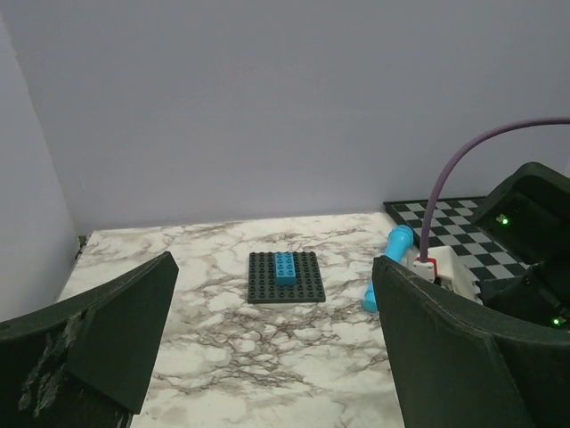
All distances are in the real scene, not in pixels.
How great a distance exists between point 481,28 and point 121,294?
0.818 meters

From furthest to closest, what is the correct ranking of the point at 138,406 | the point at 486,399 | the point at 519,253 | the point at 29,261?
the point at 29,261 > the point at 519,253 > the point at 138,406 > the point at 486,399

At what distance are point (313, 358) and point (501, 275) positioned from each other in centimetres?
38.5

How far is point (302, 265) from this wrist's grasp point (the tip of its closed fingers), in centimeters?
49.9

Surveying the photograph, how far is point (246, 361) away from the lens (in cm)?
47.3

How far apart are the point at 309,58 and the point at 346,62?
7.3cm

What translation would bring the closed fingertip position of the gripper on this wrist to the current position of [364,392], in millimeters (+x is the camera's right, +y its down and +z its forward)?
(104, 202, 289)

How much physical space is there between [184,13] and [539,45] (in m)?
0.708

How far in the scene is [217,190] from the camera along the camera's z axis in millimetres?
755

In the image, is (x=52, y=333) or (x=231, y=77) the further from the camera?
(x=231, y=77)

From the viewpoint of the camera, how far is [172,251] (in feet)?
2.233

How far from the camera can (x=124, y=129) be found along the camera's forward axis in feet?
2.154

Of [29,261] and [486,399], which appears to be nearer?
[486,399]

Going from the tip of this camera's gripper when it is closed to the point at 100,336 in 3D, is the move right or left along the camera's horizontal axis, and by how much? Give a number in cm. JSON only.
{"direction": "left", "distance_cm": 4.2}

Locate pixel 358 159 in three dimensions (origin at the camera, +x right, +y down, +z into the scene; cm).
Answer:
(15.9, -13.2, 77.9)

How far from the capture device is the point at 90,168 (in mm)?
681

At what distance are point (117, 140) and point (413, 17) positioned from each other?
1.986 feet

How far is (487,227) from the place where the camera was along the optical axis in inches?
11.56

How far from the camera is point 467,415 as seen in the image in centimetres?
7.4

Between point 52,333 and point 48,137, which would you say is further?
point 48,137

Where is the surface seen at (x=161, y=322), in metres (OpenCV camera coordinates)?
(-0.049, 0.040, 0.134)

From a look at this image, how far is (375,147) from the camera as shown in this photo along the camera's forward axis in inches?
30.36

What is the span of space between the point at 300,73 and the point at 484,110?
43.0 cm

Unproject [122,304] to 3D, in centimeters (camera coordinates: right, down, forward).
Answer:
(-4.8, 2.5, 10.1)

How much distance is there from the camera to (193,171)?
2.375ft

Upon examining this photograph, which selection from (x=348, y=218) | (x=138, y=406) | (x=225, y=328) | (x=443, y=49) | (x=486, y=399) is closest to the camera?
(x=486, y=399)

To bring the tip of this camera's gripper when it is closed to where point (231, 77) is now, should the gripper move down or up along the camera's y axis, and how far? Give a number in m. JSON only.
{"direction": "up", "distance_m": 0.279}
